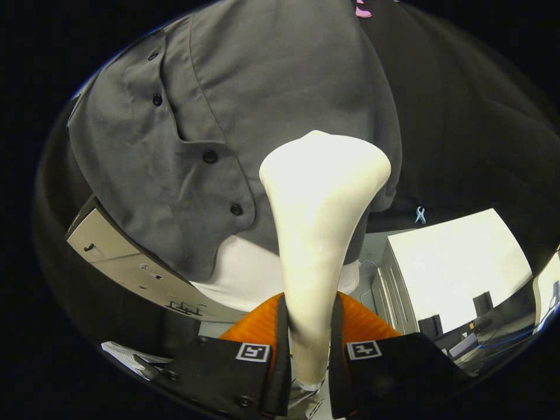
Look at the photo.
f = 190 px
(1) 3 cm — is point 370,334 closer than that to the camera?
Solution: no
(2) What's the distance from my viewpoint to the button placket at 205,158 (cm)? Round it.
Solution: 18
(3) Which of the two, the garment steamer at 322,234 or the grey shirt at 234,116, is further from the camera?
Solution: grey shirt
